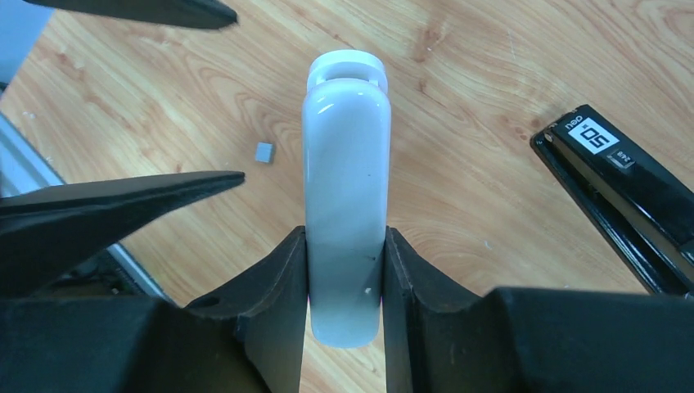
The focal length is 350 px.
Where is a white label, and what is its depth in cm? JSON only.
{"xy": [593, 137], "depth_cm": 18.5}
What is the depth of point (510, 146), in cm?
23.1
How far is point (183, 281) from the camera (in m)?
0.29
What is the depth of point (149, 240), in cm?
30.1
